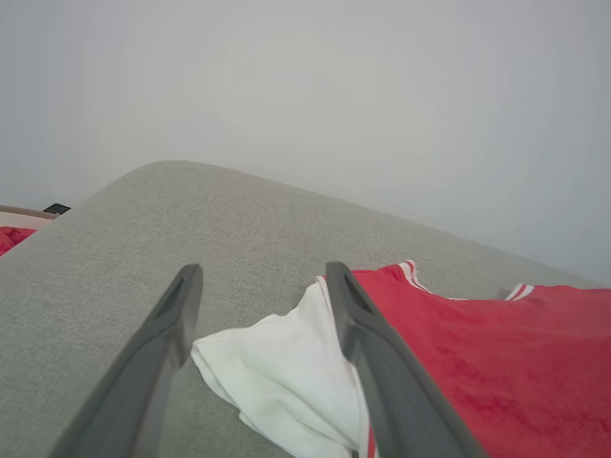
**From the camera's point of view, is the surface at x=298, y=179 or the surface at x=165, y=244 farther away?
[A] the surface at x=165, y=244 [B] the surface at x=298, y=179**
[B]

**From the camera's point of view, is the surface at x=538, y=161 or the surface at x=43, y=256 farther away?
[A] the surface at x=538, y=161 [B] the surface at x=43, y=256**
[A]

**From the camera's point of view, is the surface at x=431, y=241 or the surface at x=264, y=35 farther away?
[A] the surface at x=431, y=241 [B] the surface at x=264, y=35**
[B]

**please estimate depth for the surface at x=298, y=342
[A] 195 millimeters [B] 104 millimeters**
[A]

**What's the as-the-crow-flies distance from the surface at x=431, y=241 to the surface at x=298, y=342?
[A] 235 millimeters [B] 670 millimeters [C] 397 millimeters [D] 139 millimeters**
[A]

